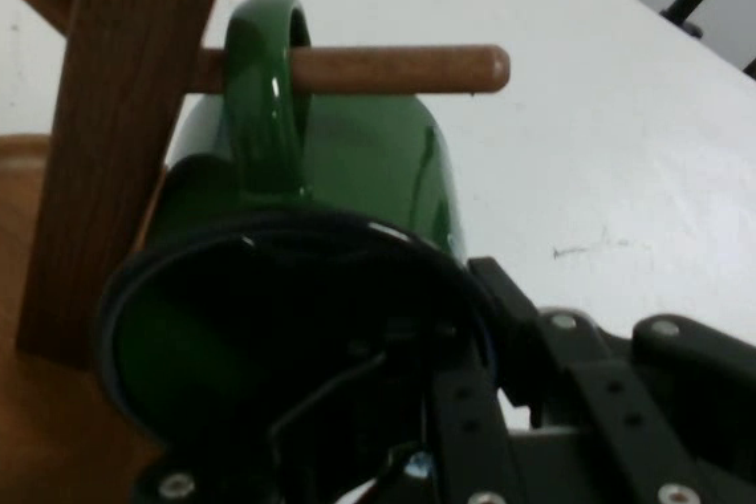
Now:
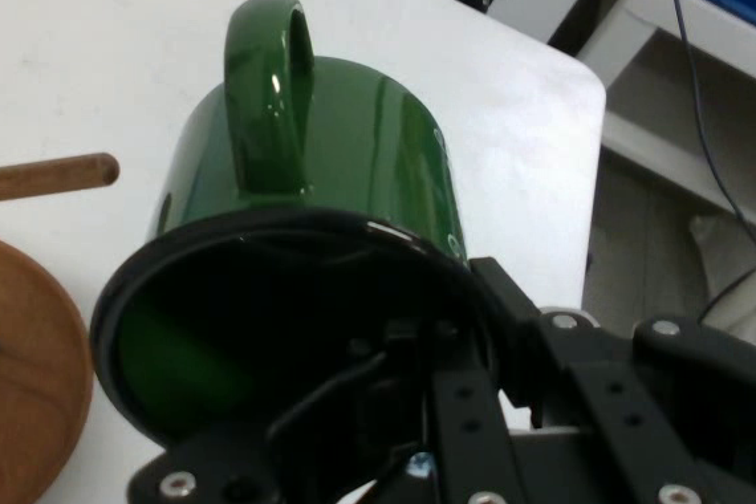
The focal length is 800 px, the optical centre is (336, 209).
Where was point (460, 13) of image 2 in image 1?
[679, 40]
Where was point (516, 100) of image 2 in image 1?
[741, 143]
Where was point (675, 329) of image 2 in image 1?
on the gripper
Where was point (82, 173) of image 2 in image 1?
[471, 65]
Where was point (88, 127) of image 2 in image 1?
hidden
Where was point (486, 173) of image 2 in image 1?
[712, 217]
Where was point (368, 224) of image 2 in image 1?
moved
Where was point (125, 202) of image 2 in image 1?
hidden
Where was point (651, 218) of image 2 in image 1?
out of view
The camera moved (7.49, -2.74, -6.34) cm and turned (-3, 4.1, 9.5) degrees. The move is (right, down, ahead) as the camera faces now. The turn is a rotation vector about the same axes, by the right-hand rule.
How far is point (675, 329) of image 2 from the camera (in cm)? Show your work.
Same point in image 1: it moves with the camera, so can't triangulate
Depth by eye ≈ 14.8 cm
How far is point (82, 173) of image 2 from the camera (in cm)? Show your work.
Same point in image 1: (471, 65)
Lens distortion: small
Without the rotation = (471, 65) rotated by (3, -4.1, -9.5) degrees = (385, 7)
Disparity in x = 385 − 82 = 303 px
Pixels from centre = 385 − 336 = 49 px
Depth = (focal length × move right − pixels from centre × move ahead) ÷ disparity = (800 × 7.49 − 49 × (-6.34)) ÷ 303 = (5992 − (-310.66)) ÷ 303 = 6302.66 ÷ 303 = 20.8 cm
